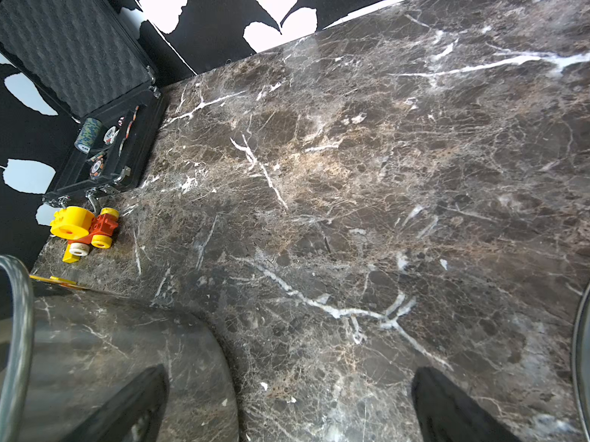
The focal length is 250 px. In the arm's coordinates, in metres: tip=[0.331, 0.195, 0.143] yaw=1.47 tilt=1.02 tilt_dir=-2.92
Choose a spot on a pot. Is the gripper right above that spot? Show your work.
Pot: pixel (104, 352)
Going straight down, the gripper lands at: (365, 375)
Offset right in the image ≈ -0.140 m
Offset up in the image ≈ 0.012 m
Image right, in the arm's axes = (cos(yaw), sin(yaw)) = (cos(1.47), sin(1.47)) = (0.101, 0.995)
Image up, in the arm's axes = (-sin(yaw), cos(yaw)) = (-0.995, 0.101)
Move = offset right × image right + offset up × image up = -0.140 × (0.101, 0.995) + 0.012 × (-0.995, 0.101) = (-0.026, -0.138) m
Target = tip + move = (0.331, 0.195) + (-0.026, -0.138) = (0.305, 0.057) m
Distance to move = √((-0.026)² + (-0.138)²) = 0.140 m
Lined up (within 0.02 m)? 0.140 ≥ 0.02, so no
